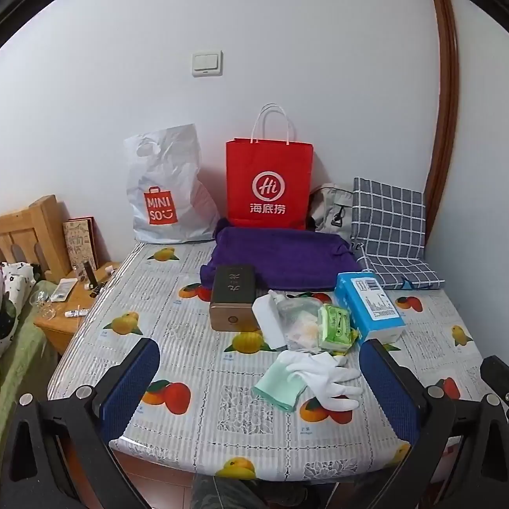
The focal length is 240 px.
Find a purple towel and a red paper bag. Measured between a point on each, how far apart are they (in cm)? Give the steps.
Purple towel: pixel (303, 260), depth ~ 60.8 cm
Red paper bag: pixel (268, 174), depth ~ 59.2 cm
Gap across the image ~ 24.3 cm
Depth gap = 60.8 - 59.2 = 1.6 cm
Total distance = sqrt(gap across the image**2 + depth gap**2) = sqrt(24.3**2 + 1.6**2) = 24.4 cm
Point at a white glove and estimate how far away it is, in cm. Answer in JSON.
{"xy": [321, 372], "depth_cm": 32.0}
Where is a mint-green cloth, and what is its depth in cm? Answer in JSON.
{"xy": [279, 389], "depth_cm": 33.3}
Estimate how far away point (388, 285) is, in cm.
52.2
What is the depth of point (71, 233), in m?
0.74
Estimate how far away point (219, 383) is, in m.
0.34
